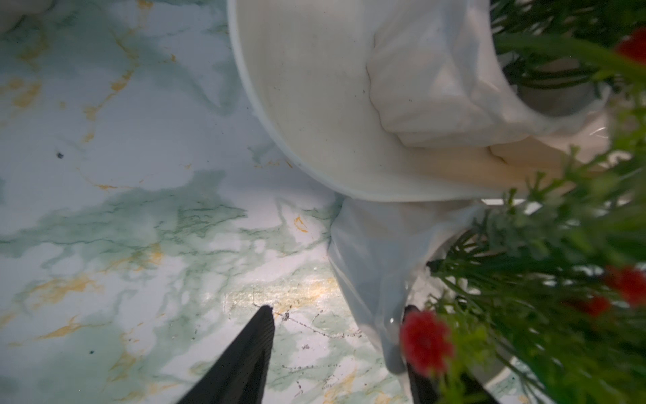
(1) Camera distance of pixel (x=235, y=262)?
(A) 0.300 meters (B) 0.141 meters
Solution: B
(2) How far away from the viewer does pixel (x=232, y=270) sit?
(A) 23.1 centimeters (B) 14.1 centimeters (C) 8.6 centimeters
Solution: B
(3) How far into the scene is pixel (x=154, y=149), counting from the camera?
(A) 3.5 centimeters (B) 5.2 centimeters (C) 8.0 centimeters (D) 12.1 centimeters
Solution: D
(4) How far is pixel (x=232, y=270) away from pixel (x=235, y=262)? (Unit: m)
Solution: 0.005 meters
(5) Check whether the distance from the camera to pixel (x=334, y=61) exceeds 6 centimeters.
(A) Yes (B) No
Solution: A
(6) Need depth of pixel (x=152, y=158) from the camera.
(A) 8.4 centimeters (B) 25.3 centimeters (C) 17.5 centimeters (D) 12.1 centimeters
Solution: D
